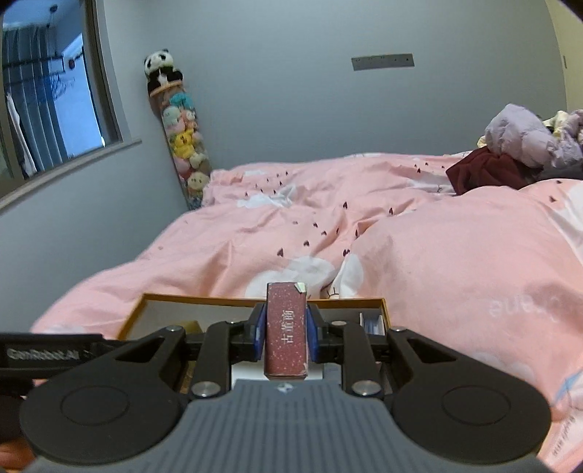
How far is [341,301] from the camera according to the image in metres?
0.280

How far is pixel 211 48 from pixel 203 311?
6.580 feet

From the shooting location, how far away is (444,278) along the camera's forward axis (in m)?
0.258

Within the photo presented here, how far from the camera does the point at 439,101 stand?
146.4 centimetres

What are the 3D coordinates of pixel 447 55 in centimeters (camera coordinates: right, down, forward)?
(108.4, -128.7, 127.2)

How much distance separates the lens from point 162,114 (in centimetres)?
167.4

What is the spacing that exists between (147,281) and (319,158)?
66.20 inches

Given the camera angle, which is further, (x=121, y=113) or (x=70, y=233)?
(x=121, y=113)

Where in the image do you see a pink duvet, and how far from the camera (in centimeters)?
[419, 254], 30.2 centimeters

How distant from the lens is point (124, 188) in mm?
1441

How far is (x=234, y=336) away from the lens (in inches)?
3.78

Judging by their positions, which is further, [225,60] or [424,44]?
[225,60]

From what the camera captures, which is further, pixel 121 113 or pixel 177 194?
pixel 177 194

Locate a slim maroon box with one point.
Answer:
(286, 338)

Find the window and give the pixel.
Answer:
[47, 109]

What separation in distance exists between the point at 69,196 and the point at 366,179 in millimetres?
1365

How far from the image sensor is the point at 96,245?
3.975ft

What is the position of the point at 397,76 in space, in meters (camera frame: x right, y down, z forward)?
(0.729, -1.121, 1.456)

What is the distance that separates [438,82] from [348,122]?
0.726m

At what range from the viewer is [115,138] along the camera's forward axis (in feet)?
4.877
